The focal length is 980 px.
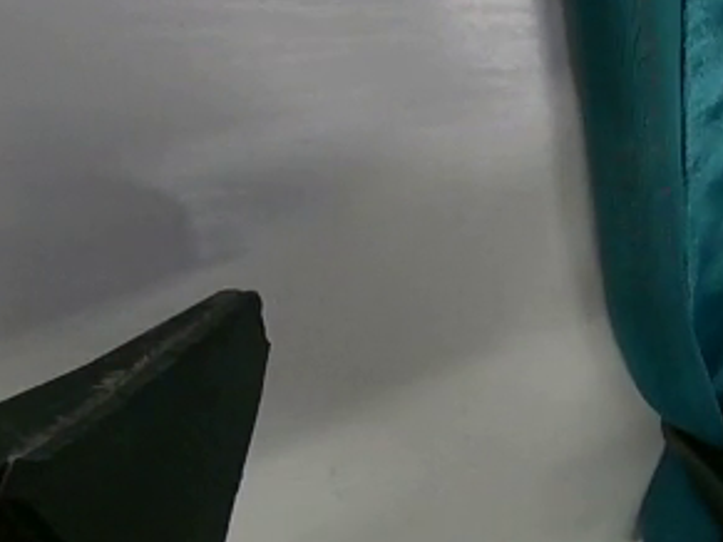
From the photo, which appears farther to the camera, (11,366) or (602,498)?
(602,498)

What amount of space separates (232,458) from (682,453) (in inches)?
5.79

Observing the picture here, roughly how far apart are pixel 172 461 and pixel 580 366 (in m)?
0.125

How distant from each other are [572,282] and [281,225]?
70 millimetres

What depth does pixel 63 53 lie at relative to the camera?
0.135 m

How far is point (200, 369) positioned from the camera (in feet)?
0.416

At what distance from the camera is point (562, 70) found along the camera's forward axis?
173 millimetres

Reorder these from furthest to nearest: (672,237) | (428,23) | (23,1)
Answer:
1. (672,237)
2. (428,23)
3. (23,1)

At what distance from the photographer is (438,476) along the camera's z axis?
8.57 inches

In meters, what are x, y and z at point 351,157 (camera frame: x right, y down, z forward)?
(-0.001, -0.019, 0.164)

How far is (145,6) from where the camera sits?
0.448ft

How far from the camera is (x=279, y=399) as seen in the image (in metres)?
0.185

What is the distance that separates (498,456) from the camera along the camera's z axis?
8.80 inches

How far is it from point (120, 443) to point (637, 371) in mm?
152

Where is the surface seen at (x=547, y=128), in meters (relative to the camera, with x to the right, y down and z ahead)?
(0.035, -0.027, 0.179)

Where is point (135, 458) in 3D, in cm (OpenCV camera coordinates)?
(-2.3, 1.9, 10.8)

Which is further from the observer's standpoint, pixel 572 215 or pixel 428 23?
pixel 572 215

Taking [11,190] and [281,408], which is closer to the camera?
[11,190]

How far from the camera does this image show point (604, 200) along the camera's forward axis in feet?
0.637

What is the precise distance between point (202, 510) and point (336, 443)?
71 mm

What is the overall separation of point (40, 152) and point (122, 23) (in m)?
0.021

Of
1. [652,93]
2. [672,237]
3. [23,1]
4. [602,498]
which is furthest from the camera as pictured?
[602,498]

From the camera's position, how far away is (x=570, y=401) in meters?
0.225
